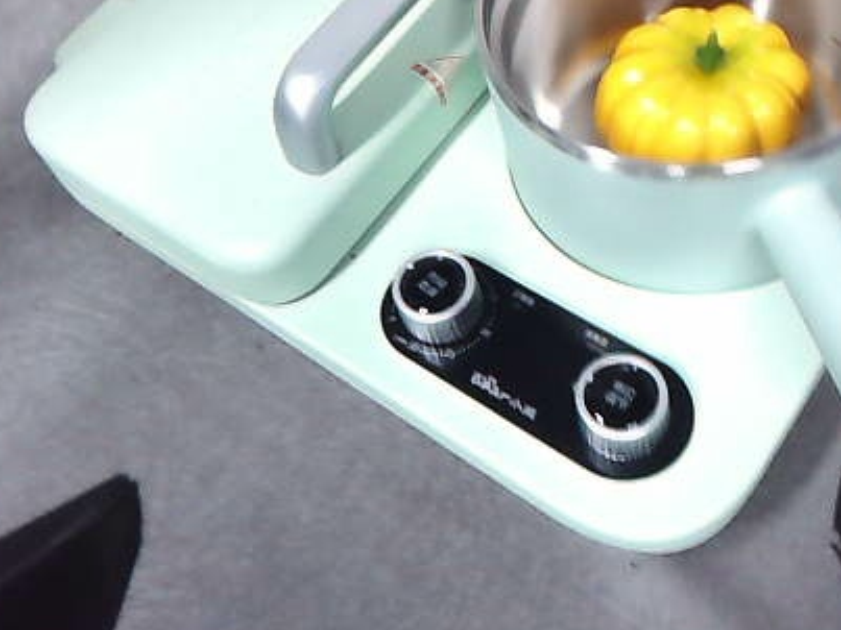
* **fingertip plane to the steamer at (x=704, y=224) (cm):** 20
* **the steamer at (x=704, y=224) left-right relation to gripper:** right
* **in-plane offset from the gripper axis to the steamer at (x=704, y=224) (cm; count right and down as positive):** (7, 3)
